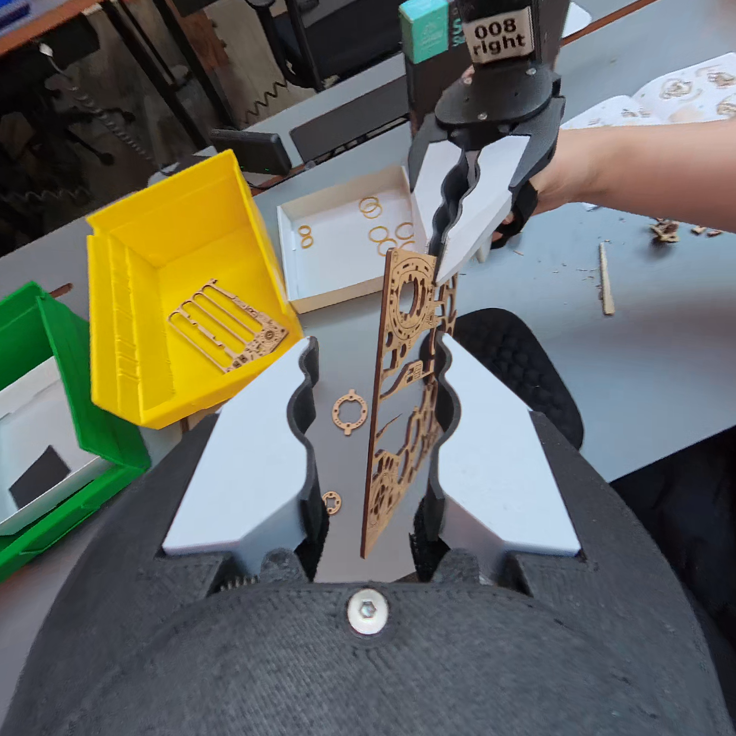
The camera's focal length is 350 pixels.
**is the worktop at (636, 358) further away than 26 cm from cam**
Yes

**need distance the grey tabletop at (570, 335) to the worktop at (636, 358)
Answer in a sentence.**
It's about 6.5 cm.

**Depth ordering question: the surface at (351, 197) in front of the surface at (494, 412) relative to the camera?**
No

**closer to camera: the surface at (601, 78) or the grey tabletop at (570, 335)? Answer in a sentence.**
It's the grey tabletop at (570, 335).

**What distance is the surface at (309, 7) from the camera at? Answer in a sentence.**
I'd estimate 109.9 cm.

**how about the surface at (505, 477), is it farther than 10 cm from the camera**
No

